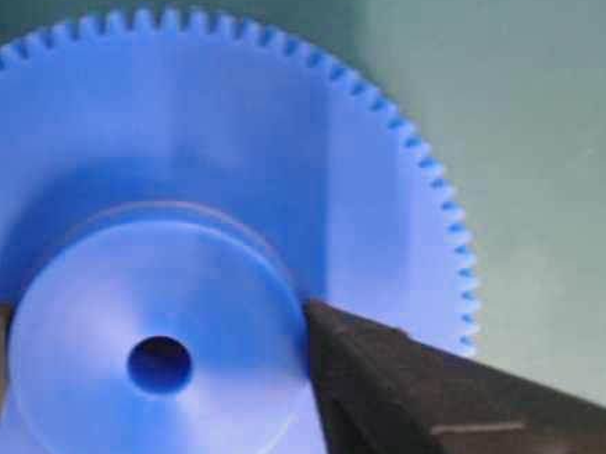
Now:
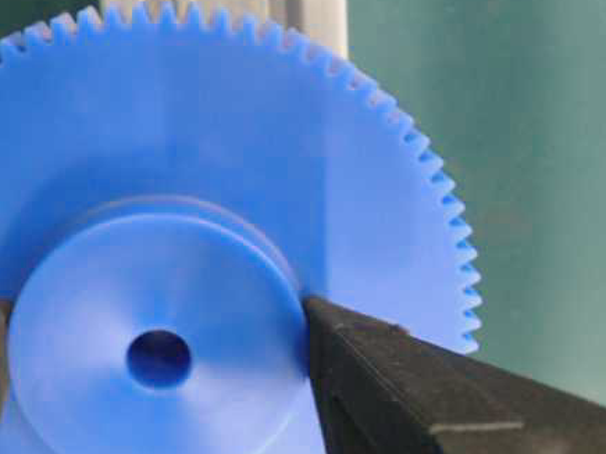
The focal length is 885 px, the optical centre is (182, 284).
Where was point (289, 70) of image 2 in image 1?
moved
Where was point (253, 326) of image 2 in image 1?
moved
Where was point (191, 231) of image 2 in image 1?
moved
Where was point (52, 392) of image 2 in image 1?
moved
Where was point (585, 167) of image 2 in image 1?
out of view
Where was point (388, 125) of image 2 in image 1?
moved
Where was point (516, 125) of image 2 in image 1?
out of view
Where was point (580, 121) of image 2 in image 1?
out of view
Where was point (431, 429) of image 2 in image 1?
on the gripper
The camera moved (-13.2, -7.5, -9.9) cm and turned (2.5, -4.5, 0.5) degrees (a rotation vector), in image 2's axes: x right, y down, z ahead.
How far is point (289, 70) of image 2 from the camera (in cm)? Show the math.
Same point in image 1: it moved, so can't triangulate
Depth by eye: about 15.7 cm
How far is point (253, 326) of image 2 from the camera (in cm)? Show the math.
Same point in image 1: it moved, so can't triangulate
Depth by eye: about 15.7 cm
